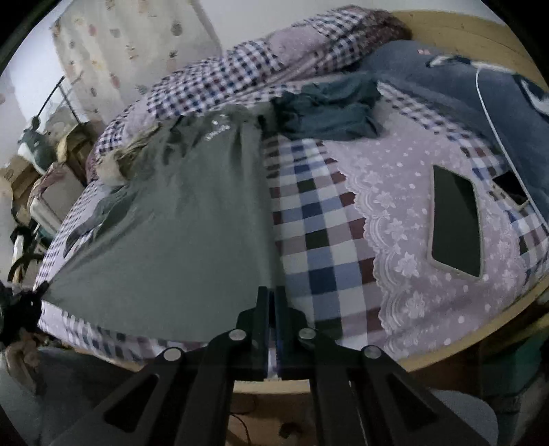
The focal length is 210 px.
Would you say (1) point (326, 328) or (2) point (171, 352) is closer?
(2) point (171, 352)

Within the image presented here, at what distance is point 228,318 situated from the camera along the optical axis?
7.65 inches

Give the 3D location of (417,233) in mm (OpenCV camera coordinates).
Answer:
(157, -5, 188)

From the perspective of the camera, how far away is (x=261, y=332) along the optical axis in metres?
0.083

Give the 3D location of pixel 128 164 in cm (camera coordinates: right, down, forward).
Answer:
(-44.6, -22.9, 52.2)

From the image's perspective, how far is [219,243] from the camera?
0.252 m

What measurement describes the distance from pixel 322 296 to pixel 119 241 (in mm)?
368

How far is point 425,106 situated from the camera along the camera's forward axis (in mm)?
366

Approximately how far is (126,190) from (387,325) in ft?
1.984

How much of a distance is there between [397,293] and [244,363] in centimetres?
16.3

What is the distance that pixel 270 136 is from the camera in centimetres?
44.1

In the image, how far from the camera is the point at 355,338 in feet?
0.549

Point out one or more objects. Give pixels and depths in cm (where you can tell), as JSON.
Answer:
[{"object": "rolled duvet", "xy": [240, 65], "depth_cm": 66.7}, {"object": "checked bedspread", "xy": [319, 240], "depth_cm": 21.7}, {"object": "teal garment", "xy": [329, 110], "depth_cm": 37.8}, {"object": "phone", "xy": [455, 226]}]

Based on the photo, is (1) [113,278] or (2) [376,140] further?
(2) [376,140]

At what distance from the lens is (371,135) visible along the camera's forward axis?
336 mm

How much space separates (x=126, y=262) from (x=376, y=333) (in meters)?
0.360

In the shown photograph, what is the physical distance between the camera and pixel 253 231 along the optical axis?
241 mm

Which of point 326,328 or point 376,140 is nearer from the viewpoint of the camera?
point 326,328
